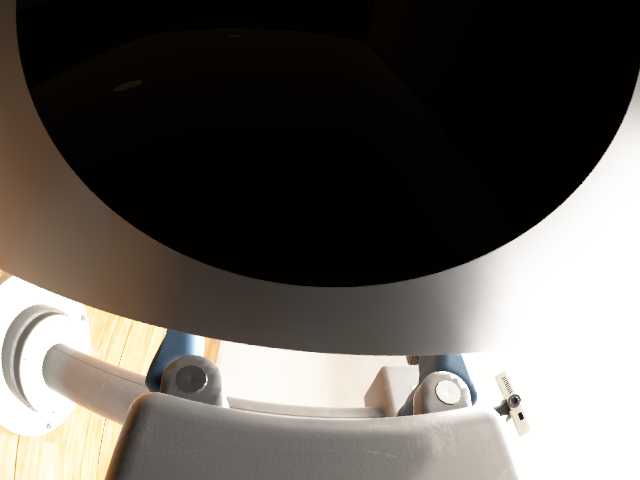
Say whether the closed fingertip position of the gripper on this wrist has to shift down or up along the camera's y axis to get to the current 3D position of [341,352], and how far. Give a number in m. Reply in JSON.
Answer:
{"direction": "down", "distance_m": 0.019}

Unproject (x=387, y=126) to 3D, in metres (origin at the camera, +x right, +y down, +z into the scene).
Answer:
(0.023, -0.039, 0.085)

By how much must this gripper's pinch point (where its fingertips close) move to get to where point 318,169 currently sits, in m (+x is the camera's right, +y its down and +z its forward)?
(0.002, -0.011, -0.116)

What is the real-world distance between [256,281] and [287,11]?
39.4 centimetres

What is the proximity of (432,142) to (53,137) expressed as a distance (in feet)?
0.457

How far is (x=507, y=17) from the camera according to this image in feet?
0.162

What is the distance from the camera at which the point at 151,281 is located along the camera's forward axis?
0.82 inches

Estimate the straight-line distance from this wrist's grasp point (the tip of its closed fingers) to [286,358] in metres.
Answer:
3.237

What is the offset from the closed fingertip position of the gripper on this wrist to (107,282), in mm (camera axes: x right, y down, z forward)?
(-20, 10, -155)

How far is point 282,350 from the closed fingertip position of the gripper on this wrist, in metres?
3.263

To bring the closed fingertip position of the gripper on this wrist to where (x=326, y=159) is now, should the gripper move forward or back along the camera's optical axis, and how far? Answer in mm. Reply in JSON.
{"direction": "back", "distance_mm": 113}

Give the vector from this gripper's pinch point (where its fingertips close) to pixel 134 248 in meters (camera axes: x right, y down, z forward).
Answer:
(-0.012, 0.006, -0.159)

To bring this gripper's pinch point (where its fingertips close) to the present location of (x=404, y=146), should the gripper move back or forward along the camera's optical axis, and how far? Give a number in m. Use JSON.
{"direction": "back", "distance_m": 0.100}

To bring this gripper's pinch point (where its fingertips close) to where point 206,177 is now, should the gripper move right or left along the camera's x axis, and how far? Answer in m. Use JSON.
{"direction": "left", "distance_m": 0.022}

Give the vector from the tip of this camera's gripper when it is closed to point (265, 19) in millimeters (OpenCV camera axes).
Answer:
(-71, -291, 97)

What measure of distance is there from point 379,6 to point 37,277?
0.356 metres

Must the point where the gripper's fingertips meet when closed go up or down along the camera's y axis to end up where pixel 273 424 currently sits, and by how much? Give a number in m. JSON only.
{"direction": "down", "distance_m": 0.045}

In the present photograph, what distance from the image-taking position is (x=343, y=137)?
0.073 m

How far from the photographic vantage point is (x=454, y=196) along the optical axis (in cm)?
6.3

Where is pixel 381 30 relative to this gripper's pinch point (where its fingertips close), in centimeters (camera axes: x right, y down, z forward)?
(6.5, -20.7, 3.5)
